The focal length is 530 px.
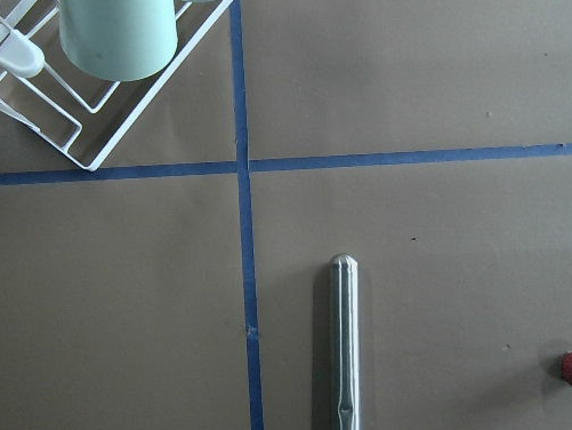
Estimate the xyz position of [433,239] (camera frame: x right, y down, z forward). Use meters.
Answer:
(0.120, 0.020, 0.436)

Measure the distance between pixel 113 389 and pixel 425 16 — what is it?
39.6 centimetres

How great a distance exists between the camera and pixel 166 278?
424 mm

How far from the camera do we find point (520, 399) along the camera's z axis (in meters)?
0.430

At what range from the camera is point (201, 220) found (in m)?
0.429

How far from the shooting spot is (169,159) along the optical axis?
431 millimetres

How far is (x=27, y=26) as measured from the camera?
1.412 ft

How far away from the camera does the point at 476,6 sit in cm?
45.0

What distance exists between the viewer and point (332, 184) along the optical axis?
1.429 ft

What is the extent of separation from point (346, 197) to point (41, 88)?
264 millimetres

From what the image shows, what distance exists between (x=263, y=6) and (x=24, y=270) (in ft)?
0.951

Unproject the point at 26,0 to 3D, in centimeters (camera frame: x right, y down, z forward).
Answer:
(-21.1, -17.4, 42.7)

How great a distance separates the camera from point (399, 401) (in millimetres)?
426

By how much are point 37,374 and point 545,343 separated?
40.8cm

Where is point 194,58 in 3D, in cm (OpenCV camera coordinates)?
(-7.5, -12.9, 43.7)

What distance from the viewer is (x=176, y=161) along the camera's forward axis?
1.414 ft

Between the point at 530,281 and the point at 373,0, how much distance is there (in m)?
0.265

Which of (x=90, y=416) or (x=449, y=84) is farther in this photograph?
(x=449, y=84)

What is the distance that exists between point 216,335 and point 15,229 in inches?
7.19

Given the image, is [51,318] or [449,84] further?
[449,84]
